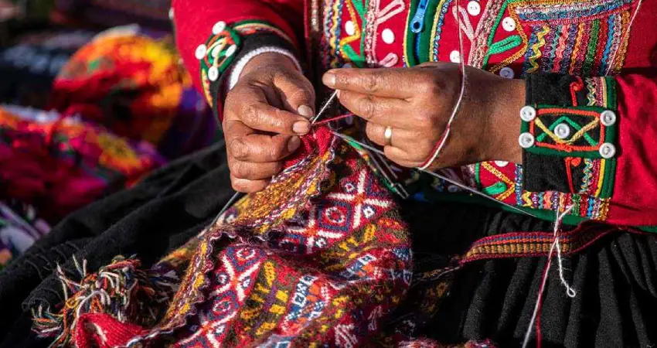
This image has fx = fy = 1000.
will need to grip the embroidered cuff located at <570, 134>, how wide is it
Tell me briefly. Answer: 8.9 cm or so.
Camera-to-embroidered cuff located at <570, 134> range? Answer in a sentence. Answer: It's roughly 75.9 cm from the lens.
